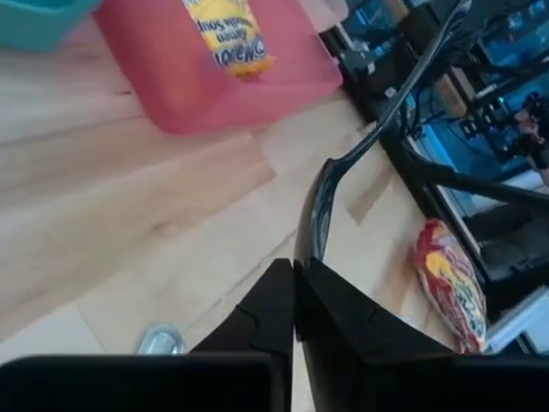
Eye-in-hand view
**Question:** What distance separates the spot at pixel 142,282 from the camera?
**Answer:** 0.193 m.

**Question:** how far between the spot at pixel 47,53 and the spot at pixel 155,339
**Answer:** 0.166 m.

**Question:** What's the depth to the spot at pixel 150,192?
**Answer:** 0.222 m.

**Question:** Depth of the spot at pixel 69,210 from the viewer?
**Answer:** 0.181 m.

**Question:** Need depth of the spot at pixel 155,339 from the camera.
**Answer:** 0.183 m.

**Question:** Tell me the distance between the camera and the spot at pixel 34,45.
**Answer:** 0.192 m.

